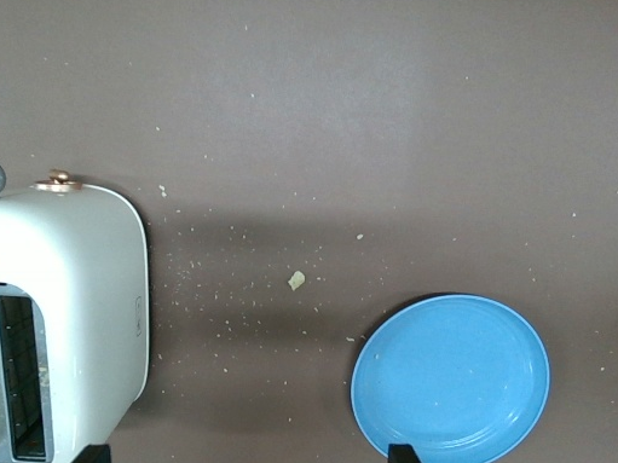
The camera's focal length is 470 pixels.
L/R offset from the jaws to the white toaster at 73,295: left: 13 cm
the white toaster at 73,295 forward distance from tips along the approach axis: 16 cm
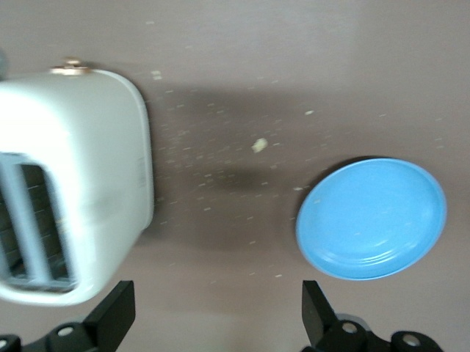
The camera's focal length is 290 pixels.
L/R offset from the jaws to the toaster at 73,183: left: 13 cm
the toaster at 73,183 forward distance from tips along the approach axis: 8 cm
